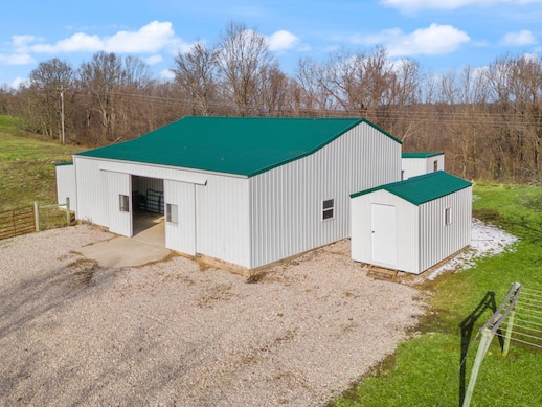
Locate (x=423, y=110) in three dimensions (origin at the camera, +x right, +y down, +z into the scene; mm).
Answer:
(13085, -8041, 41074)

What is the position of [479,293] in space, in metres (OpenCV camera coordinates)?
(4.98, 2.14, 11.60)

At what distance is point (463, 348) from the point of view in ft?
29.2

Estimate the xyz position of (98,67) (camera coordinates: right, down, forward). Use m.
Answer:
(-20.33, -16.07, 54.47)

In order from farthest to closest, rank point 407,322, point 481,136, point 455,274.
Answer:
point 481,136 > point 455,274 > point 407,322

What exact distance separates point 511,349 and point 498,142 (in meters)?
30.5

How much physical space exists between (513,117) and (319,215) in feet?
86.0

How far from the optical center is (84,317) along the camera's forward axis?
10412mm

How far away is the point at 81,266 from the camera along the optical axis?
13984mm

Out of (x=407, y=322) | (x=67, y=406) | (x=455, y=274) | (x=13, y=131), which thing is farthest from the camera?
(x=13, y=131)

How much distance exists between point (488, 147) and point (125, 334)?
110ft

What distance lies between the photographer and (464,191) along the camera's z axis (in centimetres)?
1458

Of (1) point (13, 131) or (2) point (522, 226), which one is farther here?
(1) point (13, 131)

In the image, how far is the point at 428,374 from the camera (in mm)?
8000

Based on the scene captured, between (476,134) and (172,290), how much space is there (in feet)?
101

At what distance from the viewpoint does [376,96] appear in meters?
41.2

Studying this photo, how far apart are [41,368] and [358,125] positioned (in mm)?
12213

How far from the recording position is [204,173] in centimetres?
1386

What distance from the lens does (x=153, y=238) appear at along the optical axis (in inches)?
666

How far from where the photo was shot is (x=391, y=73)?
41792mm

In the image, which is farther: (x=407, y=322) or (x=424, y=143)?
(x=424, y=143)

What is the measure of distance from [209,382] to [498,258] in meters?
10.0
